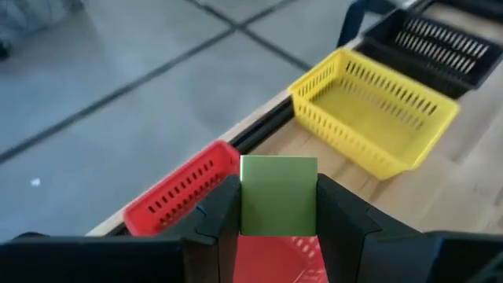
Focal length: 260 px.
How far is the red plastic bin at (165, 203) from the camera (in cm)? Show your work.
Real span ≈ 11.4 cm
Opposite edges: (129, 230), (236, 150)
Span in the image = √((236 − 129)² + (230 − 150)²) = 134 px
Distance from the camera = focal length × real span ÷ span in the image = 260 × 11.4 ÷ 134 = 22.1 cm
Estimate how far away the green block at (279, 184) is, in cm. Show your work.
Real span ≈ 3.2 cm
Opposite edges: (279, 156), (279, 235)
Span in the image = 235 − 156 = 79 px
Distance from the camera = focal length × real span ÷ span in the image = 260 × 3.2 ÷ 79 = 10.5 cm
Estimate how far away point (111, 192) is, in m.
1.15
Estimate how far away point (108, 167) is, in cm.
122.4
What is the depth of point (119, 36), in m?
1.91
